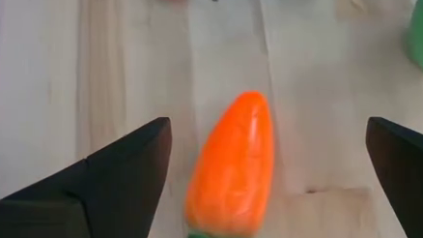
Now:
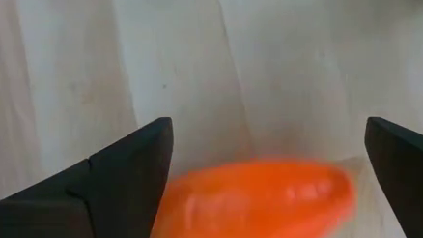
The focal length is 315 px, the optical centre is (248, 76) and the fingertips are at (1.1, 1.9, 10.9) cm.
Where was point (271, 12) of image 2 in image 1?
[306, 70]
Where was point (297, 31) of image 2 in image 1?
[324, 85]
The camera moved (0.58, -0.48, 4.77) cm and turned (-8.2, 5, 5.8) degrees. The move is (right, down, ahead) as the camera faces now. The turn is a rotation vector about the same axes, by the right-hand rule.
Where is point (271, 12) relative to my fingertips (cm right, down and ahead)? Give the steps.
Match in image 1: (306, 70)
Lens distortion: small
Without the rotation = (306, 70) rotated by (8.2, -5, -5.8) degrees = (275, 20)
Disparity in y = 20 - 12 = 8 px, too small to triangulate
Estimated depth ≈ 13.2 cm
Right of the camera = (x - centre x) × depth / focal length = (271 - 248) × 13.2 / 315 = 1.0 cm
Down from the camera = (y - centre y) × depth / focal length = (12 - 76) × 13.2 / 315 = -2.7 cm
Offset = (right, down, depth) - fingertips = (1.0, -2.7, 13.2) - (1.1, 1.9, 10.9) = (-0.1, -4.6, 2.3) cm
Between the fingers? no
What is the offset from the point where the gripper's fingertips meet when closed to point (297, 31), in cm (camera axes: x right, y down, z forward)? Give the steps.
Match in image 1: (324, 85)
Lens distortion: small
Without the rotation = (324, 85) rotated by (8.2, -5, -5.8) degrees = (294, 34)
Disparity in x = 294 - 297 = -3 px, too small to triangulate
Estimated depth ≈ 13.1 cm
Right of the camera = (x - centre x) × depth / focal length = (297 - 248) × 13.1 / 315 = 2.0 cm
Down from the camera = (y - centre y) × depth / focal length = (31 - 76) × 13.1 / 315 = -1.9 cm
Offset = (right, down, depth) - fingertips = (2.0, -1.9, 13.1) - (1.1, 1.9, 10.9) = (0.9, -3.8, 2.2) cm
Between the fingers? no
